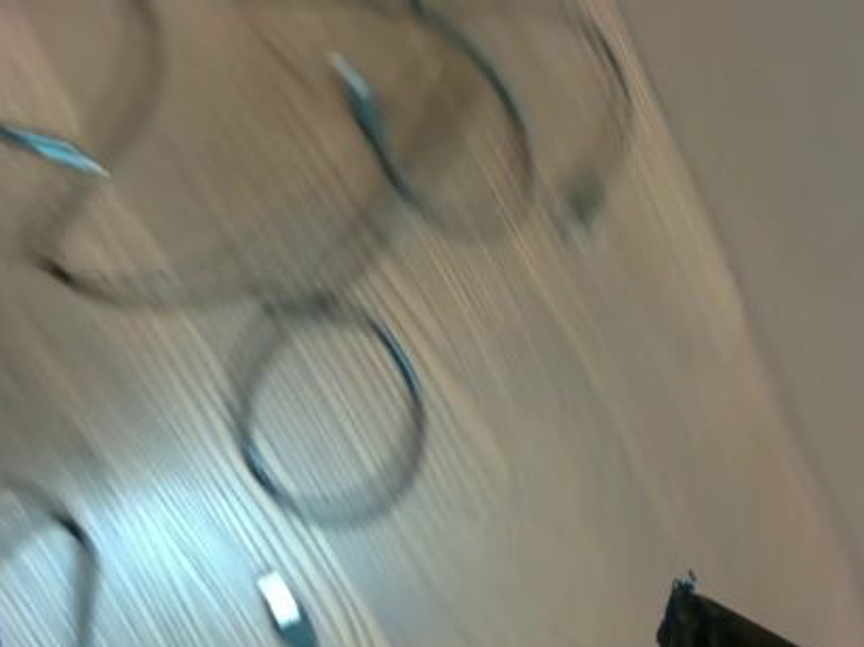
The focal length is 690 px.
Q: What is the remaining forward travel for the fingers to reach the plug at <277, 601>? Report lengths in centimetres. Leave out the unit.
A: 19.7
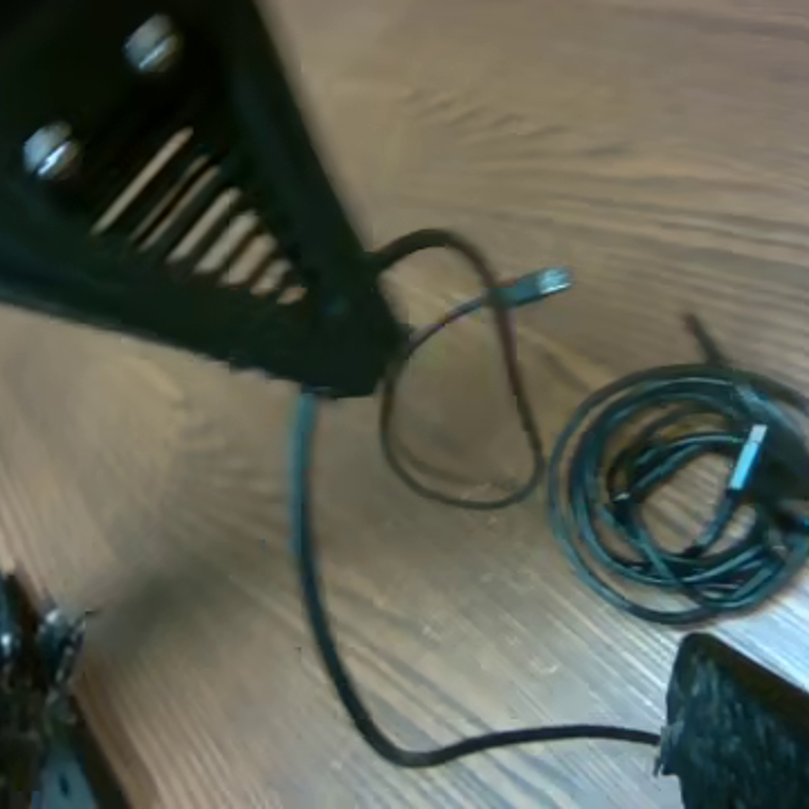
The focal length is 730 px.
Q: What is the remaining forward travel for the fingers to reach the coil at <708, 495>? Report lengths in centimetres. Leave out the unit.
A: 20.4
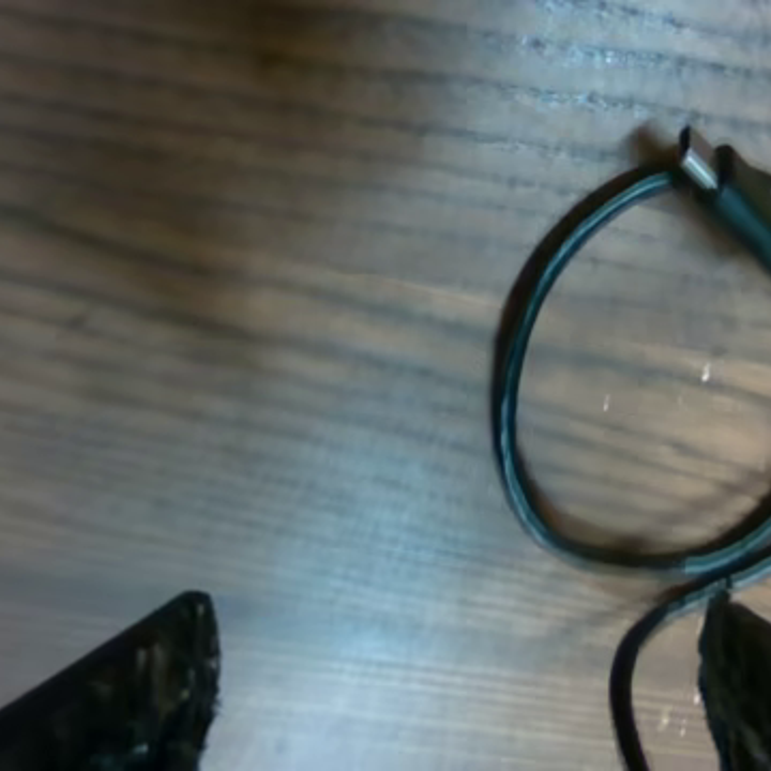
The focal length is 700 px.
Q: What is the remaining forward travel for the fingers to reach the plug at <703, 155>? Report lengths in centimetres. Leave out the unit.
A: 4.7
